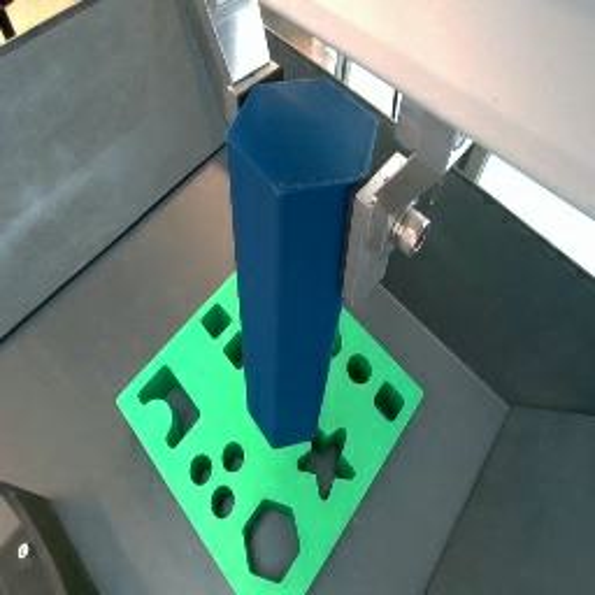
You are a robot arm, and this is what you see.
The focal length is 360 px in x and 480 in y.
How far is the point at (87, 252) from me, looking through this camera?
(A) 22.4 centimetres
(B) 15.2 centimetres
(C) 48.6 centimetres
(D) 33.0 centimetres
C
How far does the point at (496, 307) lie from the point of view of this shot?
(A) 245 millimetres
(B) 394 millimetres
B
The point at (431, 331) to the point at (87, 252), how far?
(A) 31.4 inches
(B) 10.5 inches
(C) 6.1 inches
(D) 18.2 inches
D
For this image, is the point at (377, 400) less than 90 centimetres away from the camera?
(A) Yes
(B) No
A
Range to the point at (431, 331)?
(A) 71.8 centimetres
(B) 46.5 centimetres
B
